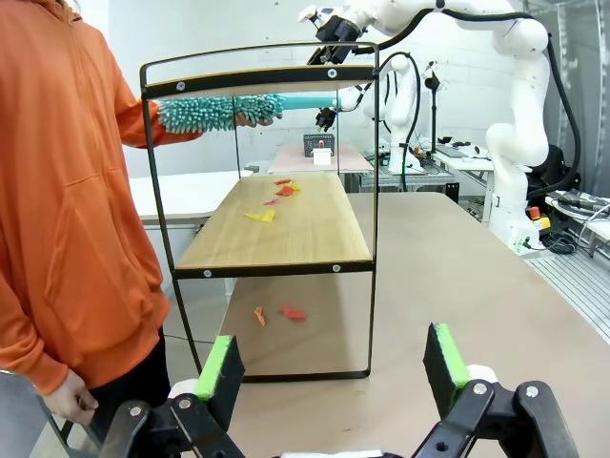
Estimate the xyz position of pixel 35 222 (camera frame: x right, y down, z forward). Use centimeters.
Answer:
(-33.6, -2.9, 32.3)

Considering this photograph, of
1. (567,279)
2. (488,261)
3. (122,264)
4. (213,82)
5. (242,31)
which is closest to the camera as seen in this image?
(213,82)

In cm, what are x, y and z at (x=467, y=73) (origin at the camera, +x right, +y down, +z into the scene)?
(157.2, -174.5, 294.1)

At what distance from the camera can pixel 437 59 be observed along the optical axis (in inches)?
113.82

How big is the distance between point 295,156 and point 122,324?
1966 millimetres

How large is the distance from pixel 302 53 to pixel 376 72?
318.8cm

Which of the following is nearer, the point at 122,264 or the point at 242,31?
the point at 122,264

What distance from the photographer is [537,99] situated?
0.741 metres

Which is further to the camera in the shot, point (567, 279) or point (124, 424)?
point (567, 279)

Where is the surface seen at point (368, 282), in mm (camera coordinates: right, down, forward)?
(100, 64, 602)

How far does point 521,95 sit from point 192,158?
2728 millimetres

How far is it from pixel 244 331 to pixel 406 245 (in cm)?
41.2

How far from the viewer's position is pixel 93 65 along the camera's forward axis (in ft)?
1.344

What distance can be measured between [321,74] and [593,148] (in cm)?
334.7

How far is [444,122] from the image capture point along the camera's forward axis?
3148 millimetres

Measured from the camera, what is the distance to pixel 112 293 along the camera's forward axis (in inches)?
16.82

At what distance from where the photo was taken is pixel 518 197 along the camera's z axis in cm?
89.4

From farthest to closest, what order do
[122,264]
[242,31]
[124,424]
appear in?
[242,31] > [122,264] > [124,424]

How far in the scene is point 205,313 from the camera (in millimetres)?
1880

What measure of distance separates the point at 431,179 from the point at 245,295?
1679 millimetres

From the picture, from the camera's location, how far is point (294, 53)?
9.697 feet

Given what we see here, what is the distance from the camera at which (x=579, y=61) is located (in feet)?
6.638

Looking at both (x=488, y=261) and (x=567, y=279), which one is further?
(x=567, y=279)
